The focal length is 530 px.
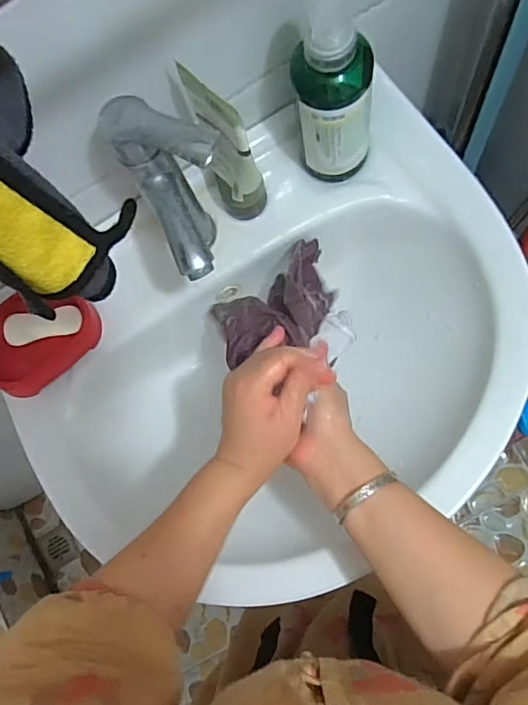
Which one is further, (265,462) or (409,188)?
(409,188)

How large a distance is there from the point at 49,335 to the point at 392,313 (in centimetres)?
39.5

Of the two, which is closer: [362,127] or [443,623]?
[443,623]

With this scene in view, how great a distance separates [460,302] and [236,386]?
0.963ft

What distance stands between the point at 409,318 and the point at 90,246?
413 mm

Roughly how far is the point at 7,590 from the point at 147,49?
1198mm

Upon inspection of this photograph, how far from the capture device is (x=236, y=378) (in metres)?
0.42

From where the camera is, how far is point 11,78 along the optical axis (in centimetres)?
31.8

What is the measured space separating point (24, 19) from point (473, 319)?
1.578 ft

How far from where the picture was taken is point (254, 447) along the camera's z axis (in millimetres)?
415

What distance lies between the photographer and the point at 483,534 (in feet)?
4.11

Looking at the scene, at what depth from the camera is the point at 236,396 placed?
42.1cm

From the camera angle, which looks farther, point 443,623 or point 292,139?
point 292,139

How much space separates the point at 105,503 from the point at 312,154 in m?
0.43

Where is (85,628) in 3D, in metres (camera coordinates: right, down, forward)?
(-0.118, 0.183, 0.327)

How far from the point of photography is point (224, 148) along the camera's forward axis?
0.53 metres

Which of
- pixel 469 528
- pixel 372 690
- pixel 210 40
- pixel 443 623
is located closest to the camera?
pixel 372 690

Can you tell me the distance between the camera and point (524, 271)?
51.9 centimetres

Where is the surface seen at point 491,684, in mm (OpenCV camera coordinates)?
(140, 204, 296)

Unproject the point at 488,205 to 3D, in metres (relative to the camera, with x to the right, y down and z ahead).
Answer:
(0.224, -0.140, 0.545)

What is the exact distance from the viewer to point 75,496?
1.859 feet

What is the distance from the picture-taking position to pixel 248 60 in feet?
1.80

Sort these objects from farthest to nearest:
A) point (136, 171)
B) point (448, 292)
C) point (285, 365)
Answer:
point (448, 292) > point (136, 171) > point (285, 365)
